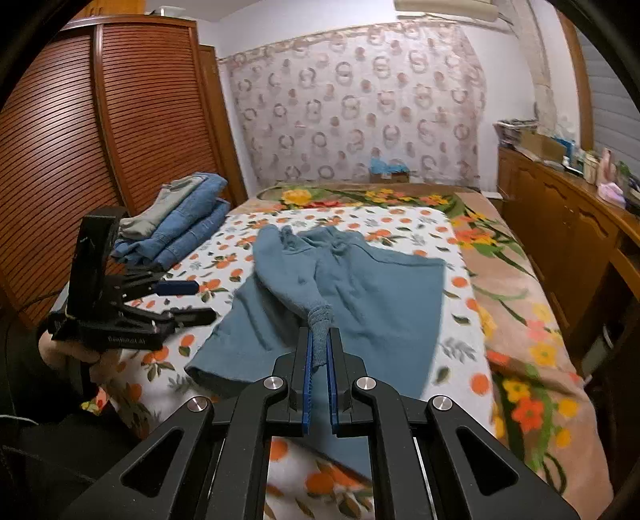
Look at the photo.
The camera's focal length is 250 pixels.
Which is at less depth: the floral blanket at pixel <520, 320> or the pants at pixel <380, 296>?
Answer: In the comparison between the floral blanket at pixel <520, 320> and the pants at pixel <380, 296>, the closer to the camera is the pants.
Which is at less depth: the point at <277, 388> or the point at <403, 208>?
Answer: In the comparison between the point at <277, 388> and the point at <403, 208>, the closer to the camera is the point at <277, 388>.
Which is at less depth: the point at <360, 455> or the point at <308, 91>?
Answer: In the comparison between the point at <360, 455> and the point at <308, 91>, the closer to the camera is the point at <360, 455>.
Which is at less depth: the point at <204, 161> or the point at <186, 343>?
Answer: In the comparison between the point at <204, 161> and the point at <186, 343>, the closer to the camera is the point at <186, 343>.
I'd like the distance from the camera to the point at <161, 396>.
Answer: The distance from the camera to the point at <161, 396> is 0.193 meters.
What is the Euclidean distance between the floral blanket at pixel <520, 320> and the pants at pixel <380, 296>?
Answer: A straight line from the floral blanket at pixel <520, 320> to the pants at pixel <380, 296> would be 0.505 meters long.
